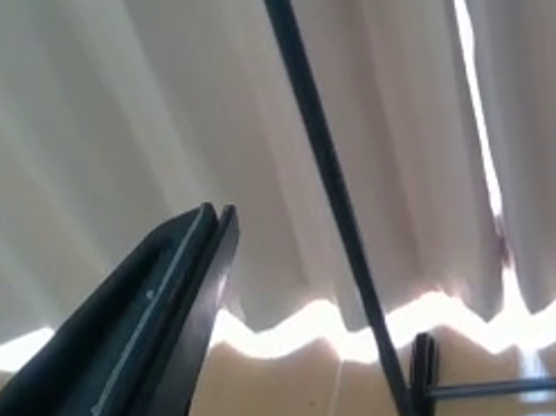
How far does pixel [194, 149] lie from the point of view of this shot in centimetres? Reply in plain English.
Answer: 114.1 cm from the camera.
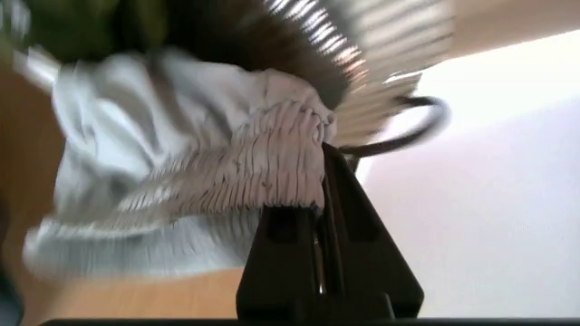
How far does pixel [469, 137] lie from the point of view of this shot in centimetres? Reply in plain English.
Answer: 73.1 cm from the camera.
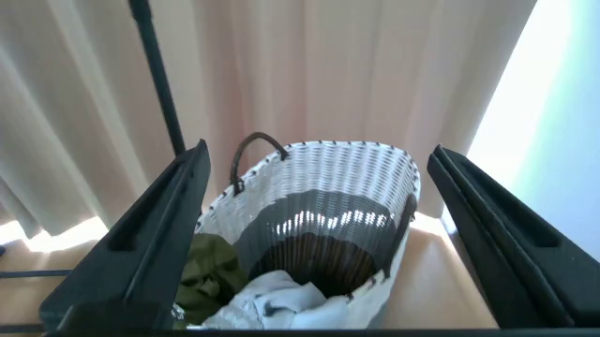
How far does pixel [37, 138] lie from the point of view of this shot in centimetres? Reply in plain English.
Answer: 81.8 cm from the camera.
